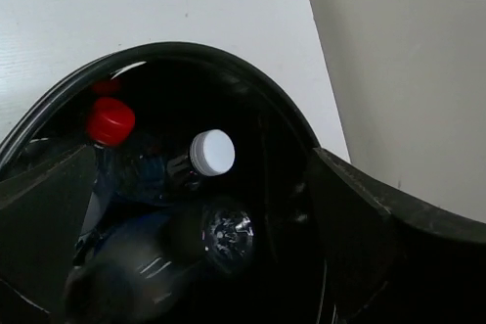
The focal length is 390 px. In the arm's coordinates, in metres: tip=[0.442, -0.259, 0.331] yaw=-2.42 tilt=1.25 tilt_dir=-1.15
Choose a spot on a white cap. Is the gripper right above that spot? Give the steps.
White cap: at (212, 152)
Going straight down, the gripper lands at: (2, 187)
Error right in the picture ≈ 0.078 m
Error up in the picture ≈ 0.018 m
Picture right, in the arm's axes = (cos(yaw), sin(yaw)) = (cos(-2.42), sin(-2.42)) = (-0.751, -0.661)
Picture up, in the arm's axes = (-sin(yaw), cos(yaw)) = (0.661, -0.751)
Move = error right · picture right + error up · picture up = 0.078 · (-0.751, -0.661) + 0.018 · (0.661, -0.751) = (-0.047, -0.065) m
New position = tip + move = (0.442, -0.259) + (-0.047, -0.065) = (0.395, -0.324) m
Distance to move = √((-0.047)² + (-0.065)²) = 0.080 m
Lined up (within 0.02 m)? 0.080 ≥ 0.02, so no
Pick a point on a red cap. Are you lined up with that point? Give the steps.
Red cap: at (109, 120)
Going straight down, the gripper lands at: (2, 187)
Error right in the picture ≈ 0.016 m
Error up in the picture ≈ 0.036 m
Picture right, in the arm's axes = (cos(yaw), sin(yaw)) = (cos(-2.42), sin(-2.42)) = (-0.751, -0.661)
Picture up, in the arm's axes = (-sin(yaw), cos(yaw)) = (0.661, -0.751)
Move = error right · picture right + error up · picture up = 0.016 · (-0.751, -0.661) + 0.036 · (0.661, -0.751) = (0.012, -0.038) m
New position = tip + move = (0.442, -0.259) + (0.012, -0.038) = (0.454, -0.297) m
Distance to move = √(0.012² + (-0.038)²) = 0.040 m
Lined up (within 0.02 m)? 0.040 ≥ 0.02, so no
